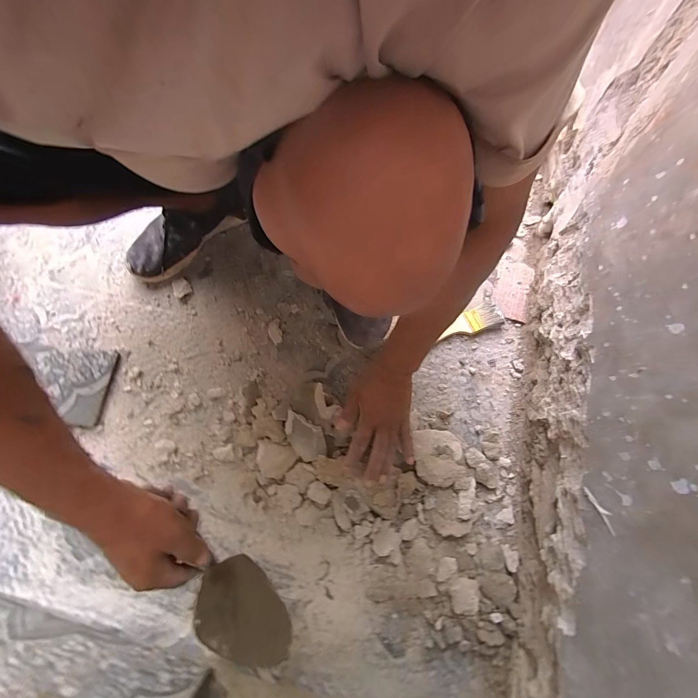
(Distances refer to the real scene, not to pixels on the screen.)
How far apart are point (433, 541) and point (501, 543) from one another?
0.105m

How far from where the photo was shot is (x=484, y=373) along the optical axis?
0.572 meters

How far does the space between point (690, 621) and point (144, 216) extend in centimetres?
95.1

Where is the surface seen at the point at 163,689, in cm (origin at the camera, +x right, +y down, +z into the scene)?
(-23.4, 42.8, 40.7)

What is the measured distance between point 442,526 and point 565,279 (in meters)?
0.403

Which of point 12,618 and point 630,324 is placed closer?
point 630,324

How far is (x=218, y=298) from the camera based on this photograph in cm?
63.1

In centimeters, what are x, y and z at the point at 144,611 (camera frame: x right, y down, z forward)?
(-30.1, 38.7, 47.6)

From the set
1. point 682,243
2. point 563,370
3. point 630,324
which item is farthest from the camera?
point 563,370

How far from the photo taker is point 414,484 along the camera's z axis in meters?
0.500

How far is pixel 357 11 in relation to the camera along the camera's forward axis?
0.140 meters

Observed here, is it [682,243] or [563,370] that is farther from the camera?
[563,370]

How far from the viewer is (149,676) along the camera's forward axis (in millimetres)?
419

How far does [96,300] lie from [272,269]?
34.8 cm

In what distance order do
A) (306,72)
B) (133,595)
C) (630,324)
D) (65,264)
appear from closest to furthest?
(306,72) < (630,324) < (133,595) < (65,264)

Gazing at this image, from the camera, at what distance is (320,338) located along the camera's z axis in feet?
1.971

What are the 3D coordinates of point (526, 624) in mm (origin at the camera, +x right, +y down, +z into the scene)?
(232, 360, 423)

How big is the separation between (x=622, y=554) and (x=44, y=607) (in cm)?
74.1

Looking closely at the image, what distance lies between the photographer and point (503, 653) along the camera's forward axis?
1.445 feet

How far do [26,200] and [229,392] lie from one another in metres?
0.353

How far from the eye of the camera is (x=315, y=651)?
46.3 centimetres

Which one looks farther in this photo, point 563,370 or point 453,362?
point 453,362

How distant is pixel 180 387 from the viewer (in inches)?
22.81
